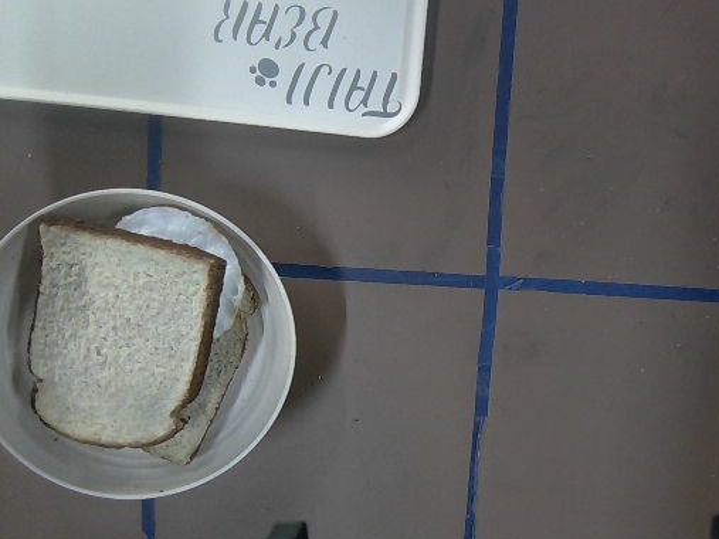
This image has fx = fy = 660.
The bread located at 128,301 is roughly 12 centimetres across.
